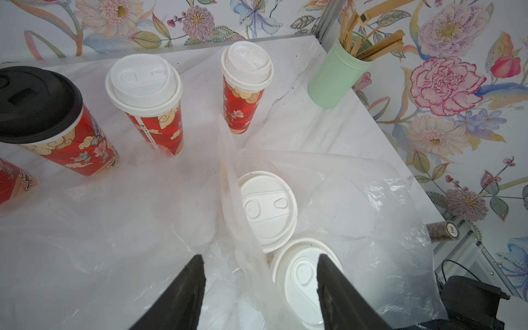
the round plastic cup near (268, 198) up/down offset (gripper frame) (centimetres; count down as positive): 4.6
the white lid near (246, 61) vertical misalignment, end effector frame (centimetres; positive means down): -8.7
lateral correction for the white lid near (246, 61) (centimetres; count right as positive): -2.3
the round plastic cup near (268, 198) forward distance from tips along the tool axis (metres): 0.112
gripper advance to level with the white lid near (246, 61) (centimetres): 26.4
